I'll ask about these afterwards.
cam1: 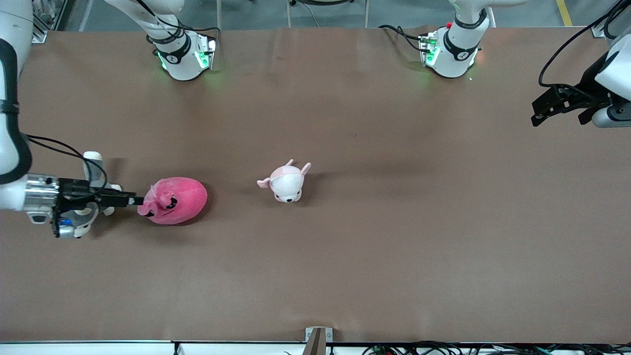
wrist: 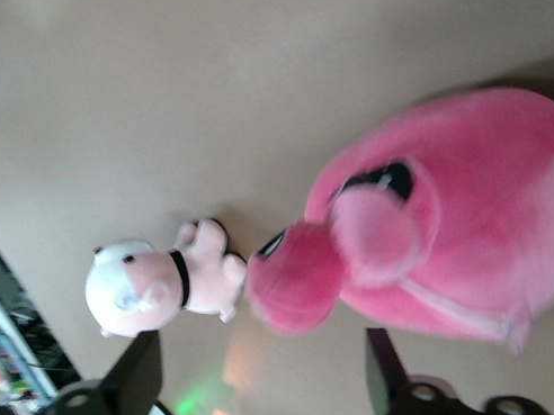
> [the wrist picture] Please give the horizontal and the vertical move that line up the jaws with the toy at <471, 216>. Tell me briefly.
9.2 cm to the right and 4.1 cm up should do it.
